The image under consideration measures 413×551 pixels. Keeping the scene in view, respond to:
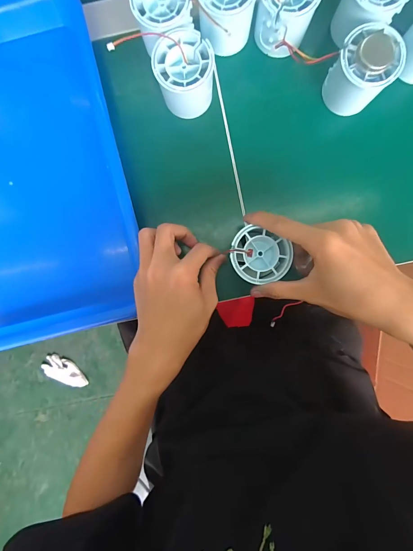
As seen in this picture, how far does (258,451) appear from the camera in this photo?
0.27m

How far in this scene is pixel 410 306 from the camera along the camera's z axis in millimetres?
220

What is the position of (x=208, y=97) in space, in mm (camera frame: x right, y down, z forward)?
(3, -185, 300)

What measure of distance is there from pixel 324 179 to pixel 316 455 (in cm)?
29.7

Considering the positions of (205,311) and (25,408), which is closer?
(205,311)

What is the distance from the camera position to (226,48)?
0.968ft

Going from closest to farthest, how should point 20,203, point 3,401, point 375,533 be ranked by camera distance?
point 375,533 < point 20,203 < point 3,401

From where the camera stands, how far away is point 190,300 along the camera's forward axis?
243 millimetres

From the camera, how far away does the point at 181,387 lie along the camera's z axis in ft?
1.26

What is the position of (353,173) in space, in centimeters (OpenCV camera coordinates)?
(17.6, -12.3, 34.6)

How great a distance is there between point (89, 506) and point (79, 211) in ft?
1.29

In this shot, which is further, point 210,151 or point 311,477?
point 210,151

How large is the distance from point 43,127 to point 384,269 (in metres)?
0.45

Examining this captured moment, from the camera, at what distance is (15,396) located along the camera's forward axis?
3.418ft

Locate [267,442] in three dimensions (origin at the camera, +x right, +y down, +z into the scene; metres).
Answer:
(0.057, 0.157, 0.270)

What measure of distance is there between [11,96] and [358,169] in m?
0.43

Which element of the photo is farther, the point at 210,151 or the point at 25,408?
the point at 25,408

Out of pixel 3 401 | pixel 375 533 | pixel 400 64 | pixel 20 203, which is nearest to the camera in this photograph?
pixel 375 533

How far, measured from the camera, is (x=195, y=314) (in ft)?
0.82

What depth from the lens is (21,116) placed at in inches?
14.63

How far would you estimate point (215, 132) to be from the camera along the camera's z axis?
0.31 m

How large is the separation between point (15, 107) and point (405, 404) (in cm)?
93.3

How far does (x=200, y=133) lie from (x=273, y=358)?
282mm
